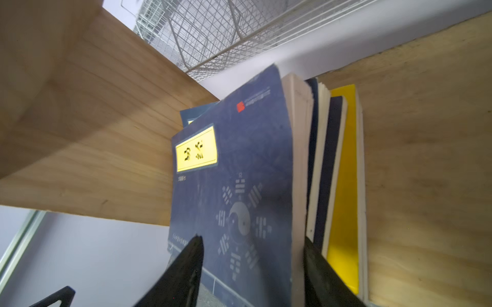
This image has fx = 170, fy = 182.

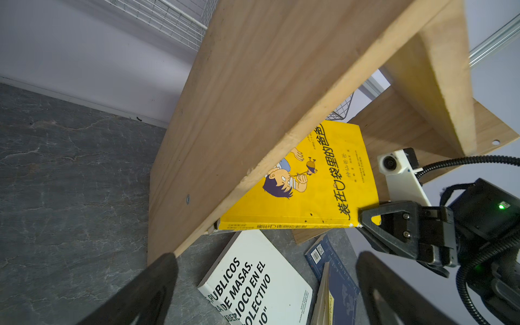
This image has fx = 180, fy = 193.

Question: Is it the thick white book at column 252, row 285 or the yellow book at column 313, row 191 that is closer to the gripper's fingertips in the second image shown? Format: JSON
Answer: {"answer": "yellow book"}

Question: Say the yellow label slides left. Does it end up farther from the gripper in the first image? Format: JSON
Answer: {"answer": true}

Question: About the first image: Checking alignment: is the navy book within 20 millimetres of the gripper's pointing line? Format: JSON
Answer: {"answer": false}

